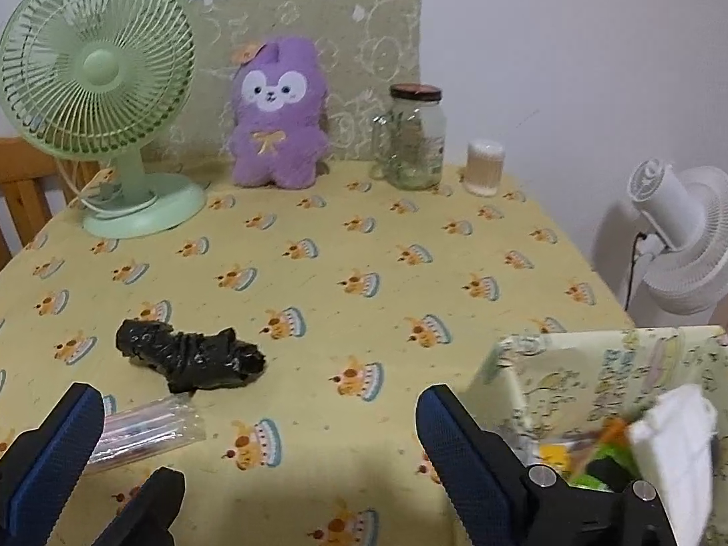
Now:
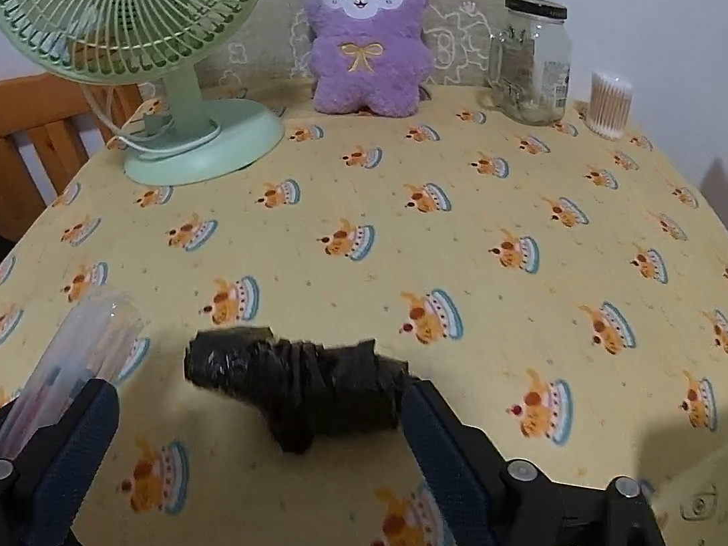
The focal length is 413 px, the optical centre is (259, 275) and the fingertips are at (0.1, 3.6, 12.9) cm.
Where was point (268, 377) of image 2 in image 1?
[164, 344]
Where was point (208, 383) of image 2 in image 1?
[129, 350]
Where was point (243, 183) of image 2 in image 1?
[169, 239]
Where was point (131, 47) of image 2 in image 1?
[94, 135]
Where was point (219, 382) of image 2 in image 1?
[135, 346]
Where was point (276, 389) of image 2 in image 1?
[169, 353]
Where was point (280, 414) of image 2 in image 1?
[172, 371]
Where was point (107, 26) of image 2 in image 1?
[78, 119]
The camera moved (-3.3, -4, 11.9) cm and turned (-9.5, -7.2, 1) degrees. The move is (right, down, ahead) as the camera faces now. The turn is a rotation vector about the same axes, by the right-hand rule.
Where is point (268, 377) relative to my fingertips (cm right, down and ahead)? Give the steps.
Match in image 1: (164, 344)
Lens distortion: small
With the camera's turn undone = (164, 344) rotated by (9.5, 7.2, -1) degrees = (219, 275)
Shift in y = 275 − 377 = -102 px
Pixels from centre = 275 − 275 = 0 px
Depth = (focal length × move down − pixels from centre × move ahead) / shift = (413 × (-4) − 0 × 11.9) / (-102) = (-1652 − 0) / (-102) = -1652 / (-102) = 16.2 cm
Right of the camera = (x − centre x) × depth / focal length = (268 − 259) × 16.2 / 413 = 0.4 cm
Down from the camera = (y − centre y) × depth / focal length = (377 − 275) × 16.2 / 413 = 4.0 cm
Offset = (right, down, depth) − fingertips = (0.4, 4.0, 16.2) − (0.1, 3.6, 12.9) = (0.3, 0.4, 3.3) cm
Would closing now pinch that exact spot? no
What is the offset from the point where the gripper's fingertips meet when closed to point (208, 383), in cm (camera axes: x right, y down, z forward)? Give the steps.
Match in image 1: (129, 350)
Lens distortion: small
With the camera's turn undone = (129, 350) rotated by (9.5, 7.2, -1) degrees = (187, 281)
Shift in y = 281 − 383 = -102 px
Pixels from centre = 281 − 275 = 6 px
Depth = (focal length × move down − pixels from centre × move ahead) / shift = (413 × (-4) − 6 × 11.9) / (-102) = (-1652 − 71.4) / (-102) = -1723.4 / (-102) = 16.9 cm
Right of the camera ≈ -2.2 cm
Down from the camera ≈ 4.6 cm
Offset = (right, down, depth) − fingertips = (-2.2, 4.6, 16.9) − (0.1, 3.6, 12.9) = (-2.3, 1.0, 4.0) cm
Would closing now pinch that exact spot? no
